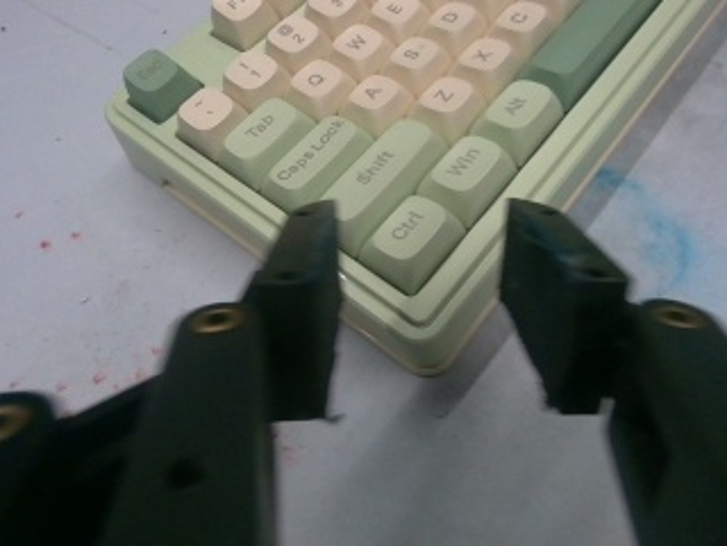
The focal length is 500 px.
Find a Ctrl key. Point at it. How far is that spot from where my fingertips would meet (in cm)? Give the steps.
Where the fingertips would meet: pixel (417, 252), depth ≈ 10.8 cm
Ctrl key: pixel (410, 240), depth ≈ 11.8 cm
Forward = object depth - fingertip depth = 11.8 - 10.8 = 1.0 cm
Right of the fingertips ≈ -0.1 cm
Down from the fingertips ≈ -0.3 cm
Distance = sqrt(forward^2 + right^2 + down^2) = sqrt(1.0^2 + (-0.1)^2 + (-0.3)^2) = 1.0 cm
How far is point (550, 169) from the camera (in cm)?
13.1
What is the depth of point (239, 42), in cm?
16.6
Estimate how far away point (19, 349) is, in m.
0.159
